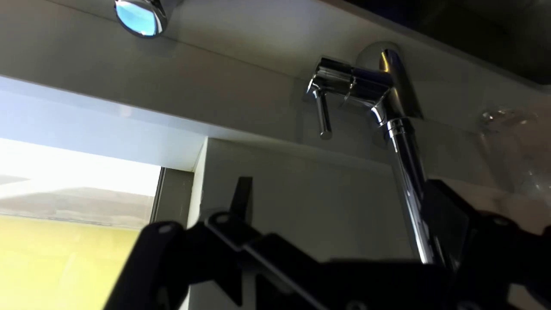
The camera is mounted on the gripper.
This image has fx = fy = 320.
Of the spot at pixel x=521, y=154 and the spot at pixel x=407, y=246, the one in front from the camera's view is the spot at pixel x=407, y=246.
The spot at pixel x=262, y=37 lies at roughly 0.338m from the camera.
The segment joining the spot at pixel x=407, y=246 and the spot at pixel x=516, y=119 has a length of 0.268m.
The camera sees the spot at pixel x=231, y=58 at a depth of 0.357m.
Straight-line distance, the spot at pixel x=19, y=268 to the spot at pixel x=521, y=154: 0.916m.
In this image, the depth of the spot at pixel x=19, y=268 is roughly 0.651m.
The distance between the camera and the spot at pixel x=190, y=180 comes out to 0.379m.
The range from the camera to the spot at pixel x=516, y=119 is 0.450m.
